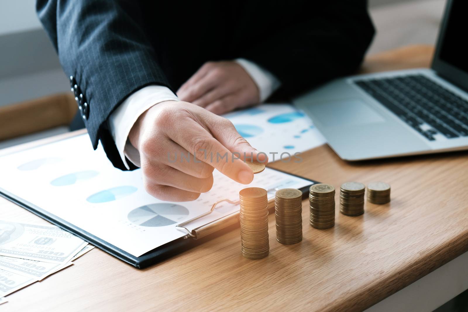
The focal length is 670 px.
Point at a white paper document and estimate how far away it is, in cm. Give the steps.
Position in the image: (276, 129)
Edges: (223, 116), (325, 141)
Span in pixels = √((325 - 223)² + (141 - 116)²) = 105 px
Physical span ≈ 13.3 cm
Depth = focal length × physical span / span in pixels = 670 × 13.3 / 105 = 84.9 cm
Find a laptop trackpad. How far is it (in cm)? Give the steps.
Position in the image: (346, 113)
Edges: (313, 110), (385, 119)
Span in pixels = √((385 - 313)² + (119 - 110)²) = 73 px
Physical span ≈ 9.3 cm
Depth = focal length × physical span / span in pixels = 670 × 9.3 / 73 = 85.4 cm
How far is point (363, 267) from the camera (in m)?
0.55
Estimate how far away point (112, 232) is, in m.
0.60
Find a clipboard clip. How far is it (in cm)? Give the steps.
Position in the image: (208, 213)
Edges: (175, 227), (277, 187)
Span in pixels = √((277 - 175)² + (227 - 187)²) = 110 px
Physical span ≈ 9.9 cm
Depth = focal length × physical span / span in pixels = 670 × 9.9 / 110 = 60.3 cm
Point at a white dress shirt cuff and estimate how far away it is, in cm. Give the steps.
Position in the image: (131, 117)
Edges: (117, 148), (154, 85)
Span in pixels = √((154 - 117)² + (148 - 85)²) = 73 px
Physical span ≈ 7.3 cm
Depth = focal length × physical span / span in pixels = 670 × 7.3 / 73 = 67.0 cm
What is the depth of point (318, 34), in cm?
100.7
